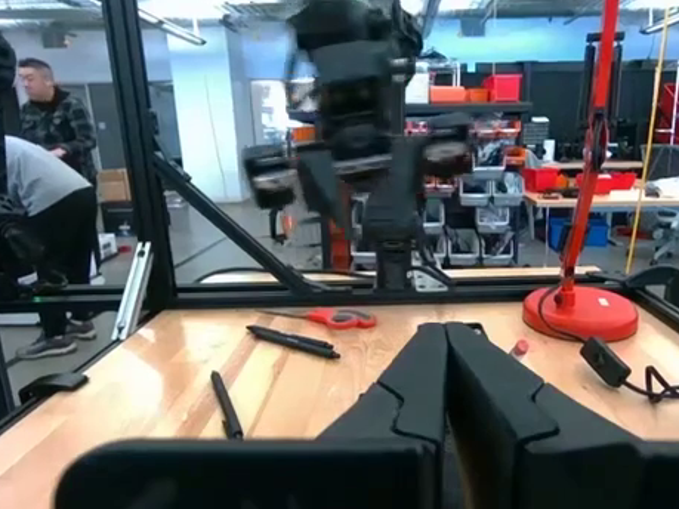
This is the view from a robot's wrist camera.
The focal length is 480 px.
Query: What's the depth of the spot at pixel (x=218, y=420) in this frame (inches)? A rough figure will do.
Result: 18 inches
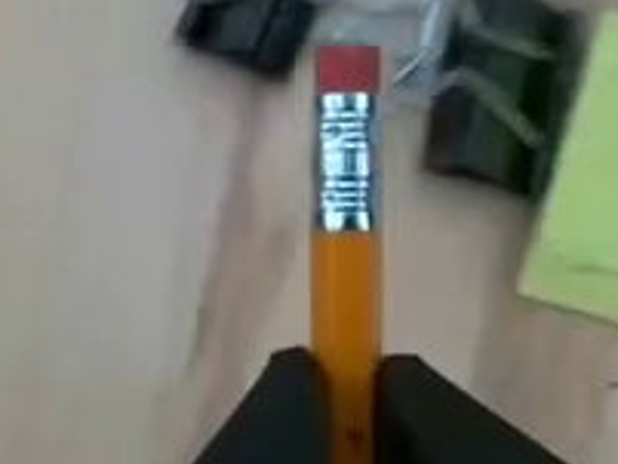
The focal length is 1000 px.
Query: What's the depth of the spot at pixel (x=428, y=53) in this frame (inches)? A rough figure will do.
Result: 7 inches
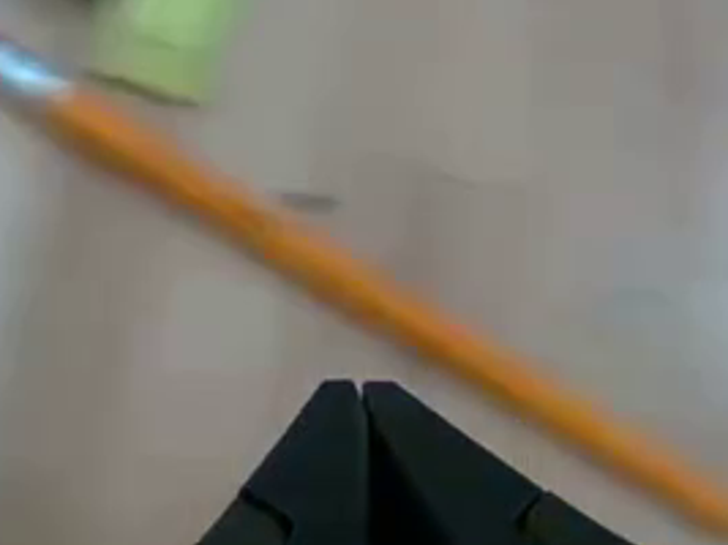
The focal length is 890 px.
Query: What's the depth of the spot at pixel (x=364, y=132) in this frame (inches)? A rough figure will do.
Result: 7 inches
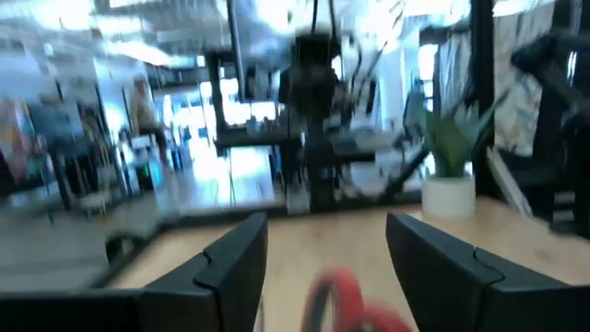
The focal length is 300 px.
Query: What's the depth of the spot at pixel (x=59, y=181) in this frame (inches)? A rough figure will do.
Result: 139 inches
